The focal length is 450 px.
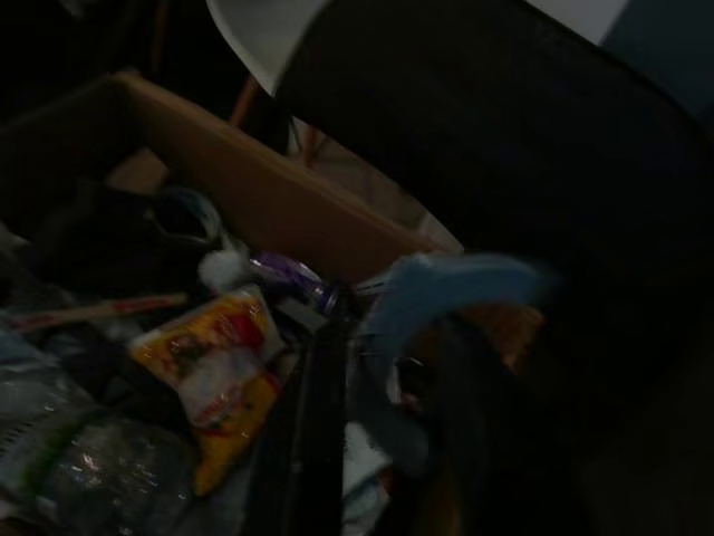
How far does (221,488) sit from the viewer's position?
25.4 cm

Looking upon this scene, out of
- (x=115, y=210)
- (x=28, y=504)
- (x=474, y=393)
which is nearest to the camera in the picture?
(x=474, y=393)

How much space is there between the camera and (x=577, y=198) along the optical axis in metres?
0.326

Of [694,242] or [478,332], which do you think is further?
[694,242]

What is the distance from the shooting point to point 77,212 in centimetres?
31.2

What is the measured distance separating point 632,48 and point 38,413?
1.491ft

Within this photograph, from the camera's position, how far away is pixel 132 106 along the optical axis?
41.6 cm

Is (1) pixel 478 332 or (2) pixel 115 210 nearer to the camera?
(1) pixel 478 332

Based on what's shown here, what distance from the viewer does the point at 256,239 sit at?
1.456ft

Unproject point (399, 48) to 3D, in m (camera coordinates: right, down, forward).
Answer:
(0.035, -0.179, 0.379)

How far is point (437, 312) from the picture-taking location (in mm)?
98

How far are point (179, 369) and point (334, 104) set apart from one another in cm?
27.5

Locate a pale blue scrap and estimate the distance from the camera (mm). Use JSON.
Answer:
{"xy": [445, 284], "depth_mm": 96}

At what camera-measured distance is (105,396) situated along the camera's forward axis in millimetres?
284

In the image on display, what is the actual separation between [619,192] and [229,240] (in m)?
0.334

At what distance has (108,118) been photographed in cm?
41.0

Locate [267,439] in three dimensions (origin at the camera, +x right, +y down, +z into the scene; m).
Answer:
(-0.014, 0.027, 0.070)

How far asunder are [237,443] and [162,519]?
0.052 meters
